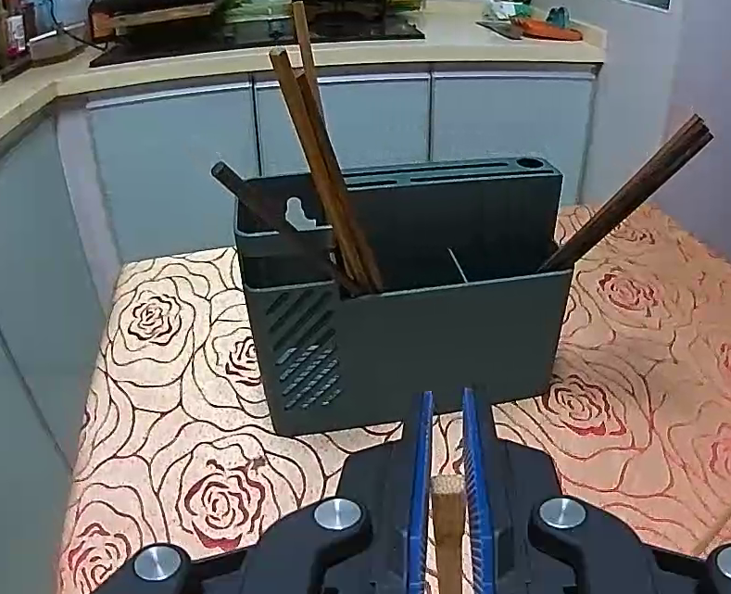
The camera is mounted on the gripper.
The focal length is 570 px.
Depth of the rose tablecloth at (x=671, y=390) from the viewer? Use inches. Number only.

16.1

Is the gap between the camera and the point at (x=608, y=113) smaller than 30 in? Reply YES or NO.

NO.

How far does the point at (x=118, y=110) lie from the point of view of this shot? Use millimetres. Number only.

1067

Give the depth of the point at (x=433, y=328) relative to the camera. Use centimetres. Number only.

36.0

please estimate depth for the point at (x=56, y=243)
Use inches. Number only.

42.1

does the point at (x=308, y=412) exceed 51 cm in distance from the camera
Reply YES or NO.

NO.

